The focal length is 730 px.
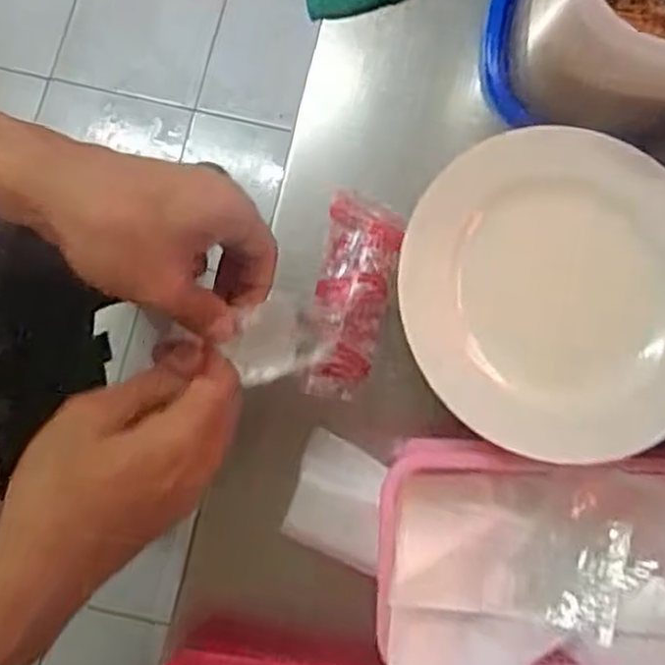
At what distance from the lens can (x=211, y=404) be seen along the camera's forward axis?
38.0 cm

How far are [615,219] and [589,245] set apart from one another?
22mm

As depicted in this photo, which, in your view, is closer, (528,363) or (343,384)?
(528,363)

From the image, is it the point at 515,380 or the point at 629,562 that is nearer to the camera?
the point at 515,380

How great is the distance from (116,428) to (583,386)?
26.7 cm

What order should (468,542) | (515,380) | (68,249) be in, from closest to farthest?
(68,249) < (515,380) < (468,542)

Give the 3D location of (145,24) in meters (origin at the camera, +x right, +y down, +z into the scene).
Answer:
(-0.389, -0.639, 1.415)

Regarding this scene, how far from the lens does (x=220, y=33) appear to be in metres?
1.410

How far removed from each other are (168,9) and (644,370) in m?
1.301

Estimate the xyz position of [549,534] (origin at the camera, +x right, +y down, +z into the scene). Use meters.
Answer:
(0.144, 0.127, 0.522)

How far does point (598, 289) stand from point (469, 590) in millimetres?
203

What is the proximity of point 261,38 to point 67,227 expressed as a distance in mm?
1226

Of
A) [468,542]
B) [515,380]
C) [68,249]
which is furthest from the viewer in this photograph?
[468,542]

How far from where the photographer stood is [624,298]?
0.450 metres

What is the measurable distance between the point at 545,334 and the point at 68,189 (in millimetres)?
292

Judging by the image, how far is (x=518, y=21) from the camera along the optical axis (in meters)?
0.588

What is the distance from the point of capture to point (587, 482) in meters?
0.530

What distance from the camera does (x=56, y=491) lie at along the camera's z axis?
34.6cm

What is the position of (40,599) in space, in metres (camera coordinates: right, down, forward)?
(-0.129, 0.112, 0.356)

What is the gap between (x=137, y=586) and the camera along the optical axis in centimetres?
138.4

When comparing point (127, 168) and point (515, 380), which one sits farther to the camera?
point (515, 380)

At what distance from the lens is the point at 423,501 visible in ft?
1.606

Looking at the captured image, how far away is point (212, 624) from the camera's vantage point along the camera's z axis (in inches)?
22.98
